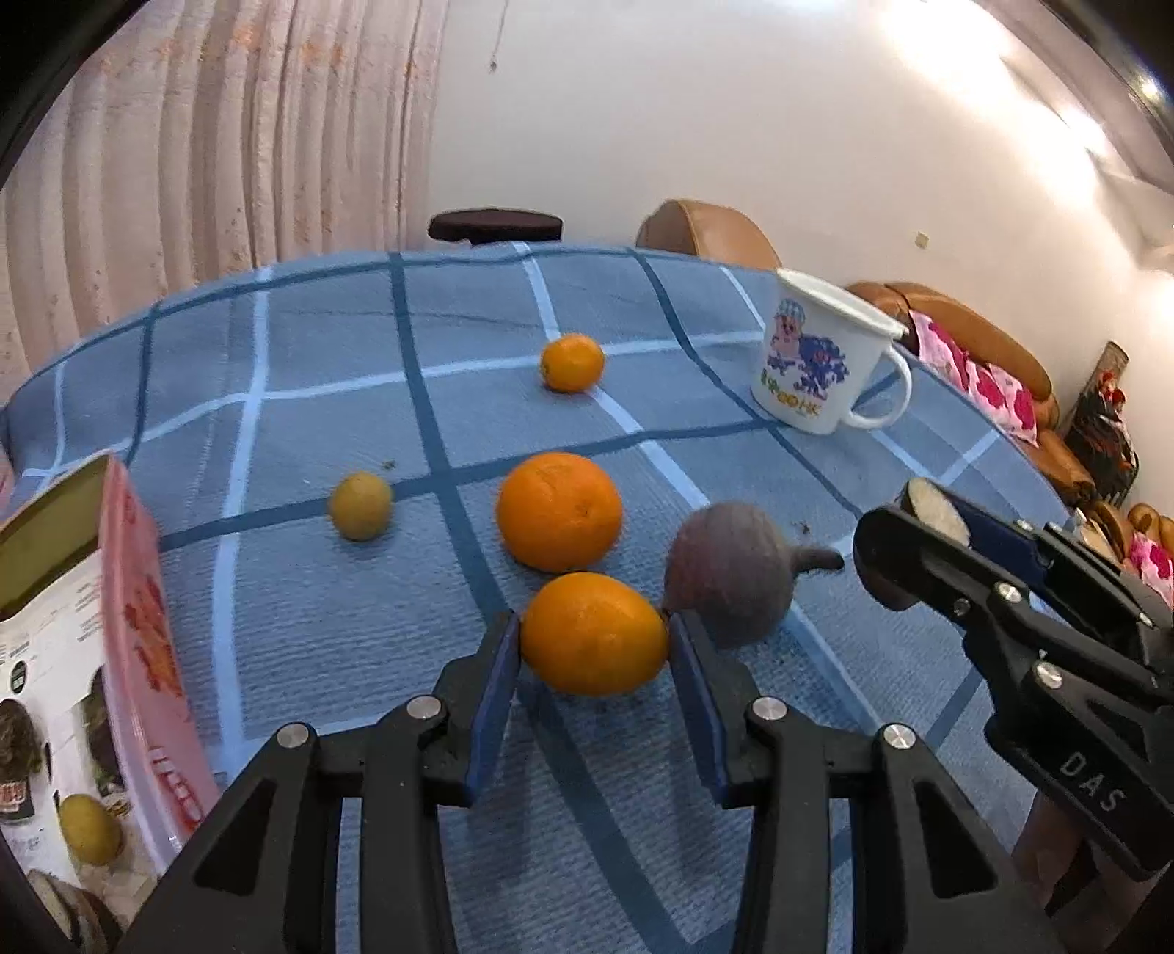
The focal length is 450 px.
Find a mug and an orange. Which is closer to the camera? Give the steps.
Mug: pixel (825, 339), depth ≈ 24.5 cm
Orange: pixel (593, 637), depth ≈ 10.9 cm
Compare the depths: 10.9 < 24.5
Answer: orange
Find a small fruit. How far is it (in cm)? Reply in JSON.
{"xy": [360, 501], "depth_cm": 15.7}
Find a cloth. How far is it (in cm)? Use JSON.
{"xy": [254, 389], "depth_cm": 21.7}
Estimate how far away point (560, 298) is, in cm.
32.0
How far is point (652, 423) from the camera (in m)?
0.256
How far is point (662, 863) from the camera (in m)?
0.100
